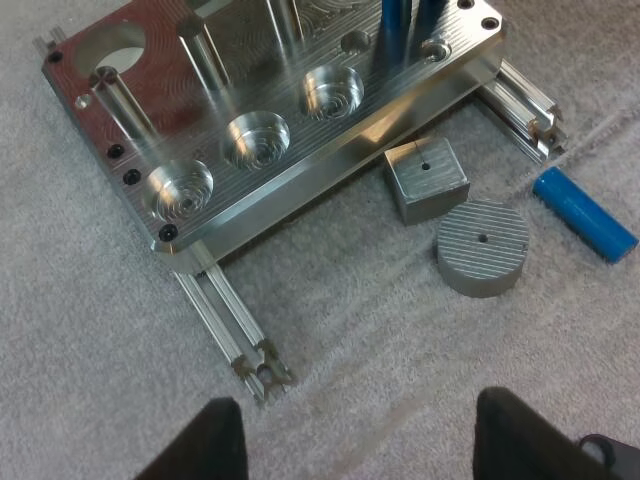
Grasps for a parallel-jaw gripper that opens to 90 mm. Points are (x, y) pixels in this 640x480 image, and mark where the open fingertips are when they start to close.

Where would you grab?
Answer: [[418, 244], [542, 266]]

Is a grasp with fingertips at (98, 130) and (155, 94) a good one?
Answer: Yes

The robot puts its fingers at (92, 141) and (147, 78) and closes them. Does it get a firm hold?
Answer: Yes

